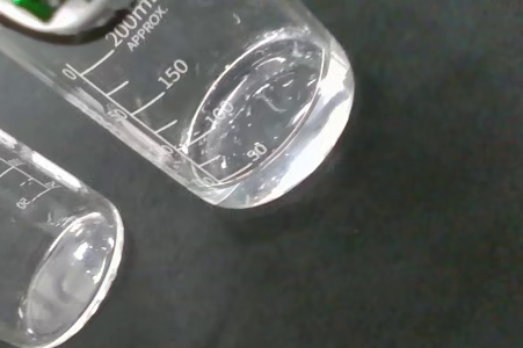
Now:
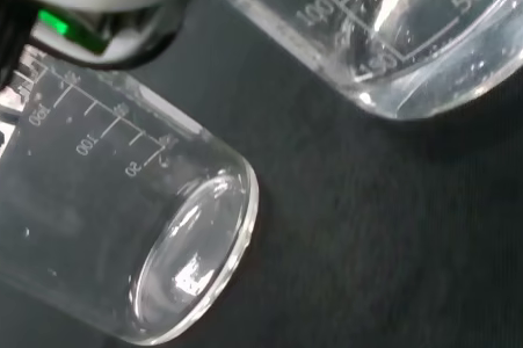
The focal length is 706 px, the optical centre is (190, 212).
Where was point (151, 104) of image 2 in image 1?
[40, 164]
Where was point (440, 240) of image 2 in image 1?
[236, 302]
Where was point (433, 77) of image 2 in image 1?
[240, 188]
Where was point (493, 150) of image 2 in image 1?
[272, 243]
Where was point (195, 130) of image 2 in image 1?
[77, 185]
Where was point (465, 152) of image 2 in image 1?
[257, 240]
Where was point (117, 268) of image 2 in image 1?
[12, 289]
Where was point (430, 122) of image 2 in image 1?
[240, 212]
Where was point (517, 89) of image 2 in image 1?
[290, 202]
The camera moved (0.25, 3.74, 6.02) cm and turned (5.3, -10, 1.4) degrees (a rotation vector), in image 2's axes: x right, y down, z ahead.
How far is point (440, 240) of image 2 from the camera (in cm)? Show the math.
Same point in image 1: (236, 302)
Lens distortion: small
Without the rotation = (236, 302) rotated by (-5.3, 10, -1.4) degrees = (368, 370)
Shift in y = 370 − 240 = 130 px
Pixels from centre = 370 − 212 = 158 px
Depth = (focal length × move down − pixels from centre × move ahead) / shift = (706 × 3.74 − 158 × 6.02) / 130 = (2640.44 − 951.16) / 130 = 1689.28 / 130 = 13.0 cm
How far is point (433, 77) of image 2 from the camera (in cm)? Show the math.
Same point in image 1: (240, 188)
Lens distortion: small
Without the rotation = (240, 188) rotated by (-5.3, 10, -1.4) degrees = (367, 251)
Shift in y = 251 − 77 = 174 px
Pixels from centre = 251 − 212 = 39 px
Depth = (focal length × move down − pixels from centre × move ahead) / shift = (706 × 3.74 − 39 × 6.02) / 174 = (2640.44 − 234.78) / 174 = 2405.66 / 174 = 13.8 cm
